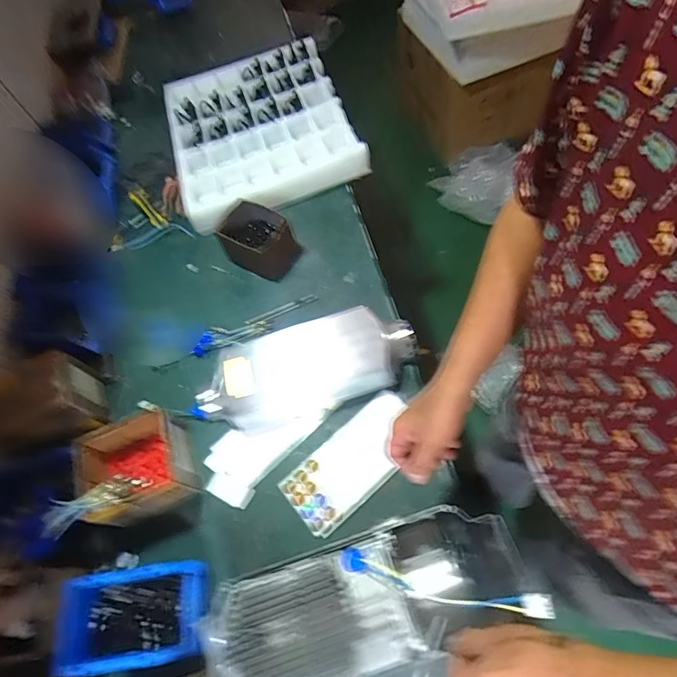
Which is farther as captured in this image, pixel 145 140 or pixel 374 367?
pixel 145 140

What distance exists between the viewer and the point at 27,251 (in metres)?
1.044

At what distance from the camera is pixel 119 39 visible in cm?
127.5

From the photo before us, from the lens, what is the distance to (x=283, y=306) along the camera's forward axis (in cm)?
87.2

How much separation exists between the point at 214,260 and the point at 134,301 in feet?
0.637

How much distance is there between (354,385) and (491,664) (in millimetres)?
419

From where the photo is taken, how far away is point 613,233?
0.779 ft

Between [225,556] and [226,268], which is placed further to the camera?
[226,268]

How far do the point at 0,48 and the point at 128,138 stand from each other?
29.9 centimetres

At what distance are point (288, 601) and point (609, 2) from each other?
566 millimetres

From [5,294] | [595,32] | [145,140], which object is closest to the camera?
[595,32]

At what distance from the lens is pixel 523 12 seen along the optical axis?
142.6 centimetres

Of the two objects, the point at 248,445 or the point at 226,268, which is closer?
the point at 248,445

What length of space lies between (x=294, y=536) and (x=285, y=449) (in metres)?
0.139

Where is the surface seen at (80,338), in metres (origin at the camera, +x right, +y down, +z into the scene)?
(-0.495, 0.001, 0.819)

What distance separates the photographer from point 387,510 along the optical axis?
0.671 m

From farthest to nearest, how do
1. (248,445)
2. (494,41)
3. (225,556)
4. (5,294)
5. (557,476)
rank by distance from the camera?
(494,41)
(5,294)
(248,445)
(225,556)
(557,476)

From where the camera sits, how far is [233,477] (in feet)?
2.398

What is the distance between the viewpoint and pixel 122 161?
3.555 feet

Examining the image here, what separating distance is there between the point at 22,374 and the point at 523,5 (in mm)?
1789

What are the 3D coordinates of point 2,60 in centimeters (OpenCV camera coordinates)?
(-78.4, -64.9, 99.7)

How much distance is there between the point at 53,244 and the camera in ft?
3.477

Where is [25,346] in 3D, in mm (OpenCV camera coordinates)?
(-613, 15, 839)
